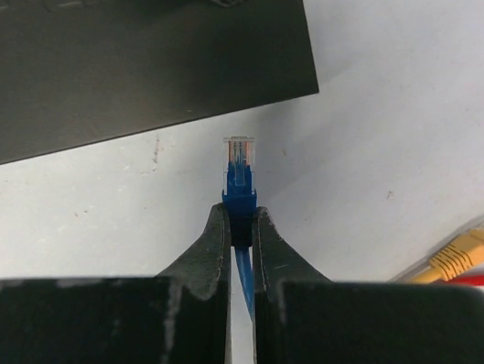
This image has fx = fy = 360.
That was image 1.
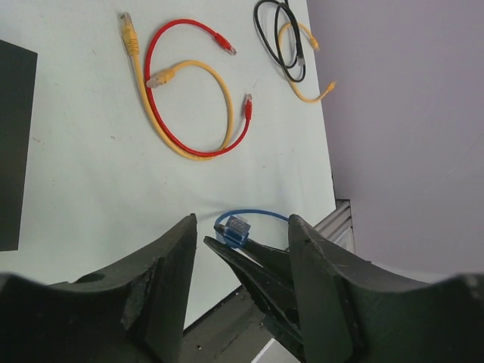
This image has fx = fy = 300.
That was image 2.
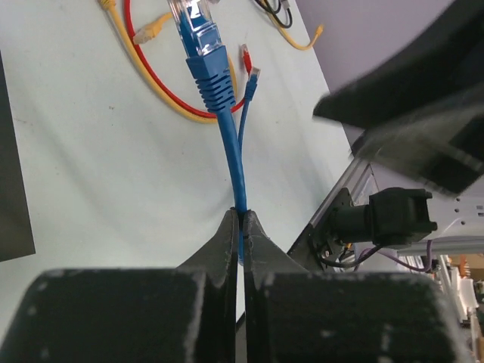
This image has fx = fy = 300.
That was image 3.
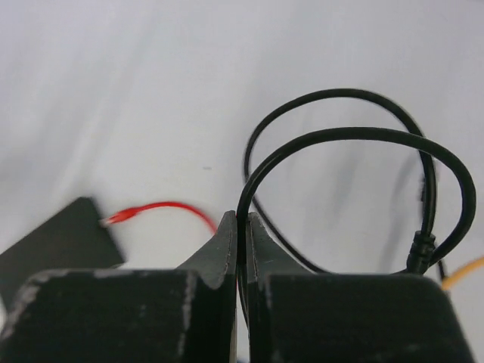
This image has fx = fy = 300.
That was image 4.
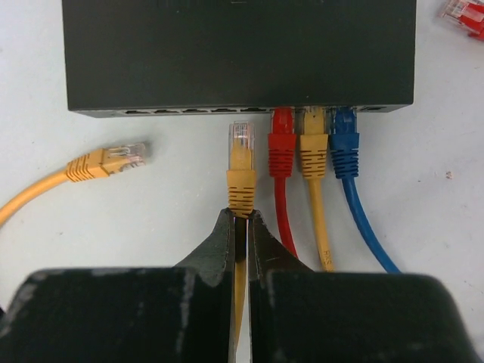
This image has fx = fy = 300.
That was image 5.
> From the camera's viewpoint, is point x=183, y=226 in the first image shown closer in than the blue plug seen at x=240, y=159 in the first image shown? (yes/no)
no
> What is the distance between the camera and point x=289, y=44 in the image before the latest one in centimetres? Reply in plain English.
37.1 centimetres or so.
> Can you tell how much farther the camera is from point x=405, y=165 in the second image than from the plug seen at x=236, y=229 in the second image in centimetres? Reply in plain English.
I'd say 48.4 centimetres.
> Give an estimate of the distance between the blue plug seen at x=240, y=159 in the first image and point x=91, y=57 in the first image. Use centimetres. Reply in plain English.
It comes to 6.1 centimetres.
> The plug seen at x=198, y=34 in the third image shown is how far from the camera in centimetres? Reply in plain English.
10.1 centimetres from the camera.
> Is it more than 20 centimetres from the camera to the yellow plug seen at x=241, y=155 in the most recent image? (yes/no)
no
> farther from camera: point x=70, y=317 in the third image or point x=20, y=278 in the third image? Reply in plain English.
The more distant is point x=20, y=278 in the third image.
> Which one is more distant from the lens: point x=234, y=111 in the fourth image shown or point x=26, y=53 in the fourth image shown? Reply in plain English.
Point x=26, y=53 in the fourth image shown is further away.
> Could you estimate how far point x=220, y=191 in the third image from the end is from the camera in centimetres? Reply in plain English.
33.7 centimetres.
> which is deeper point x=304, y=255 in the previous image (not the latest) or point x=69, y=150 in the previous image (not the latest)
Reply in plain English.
Looks like point x=69, y=150 in the previous image (not the latest).
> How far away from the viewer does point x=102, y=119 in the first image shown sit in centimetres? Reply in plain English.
Its depth is about 12.1 centimetres.
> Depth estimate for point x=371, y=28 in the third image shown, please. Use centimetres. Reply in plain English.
63.3 centimetres, roughly.
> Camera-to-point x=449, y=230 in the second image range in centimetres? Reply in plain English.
Depth: 66.8 centimetres.
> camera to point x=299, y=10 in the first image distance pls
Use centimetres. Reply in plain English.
Somewhere near 12.3 centimetres.
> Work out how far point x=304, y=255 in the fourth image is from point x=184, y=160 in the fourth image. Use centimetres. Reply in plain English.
18.6 centimetres
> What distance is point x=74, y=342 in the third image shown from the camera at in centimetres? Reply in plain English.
Close to 3.0 centimetres.
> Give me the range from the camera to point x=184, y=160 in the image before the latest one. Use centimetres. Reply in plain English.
37.4 centimetres, roughly.
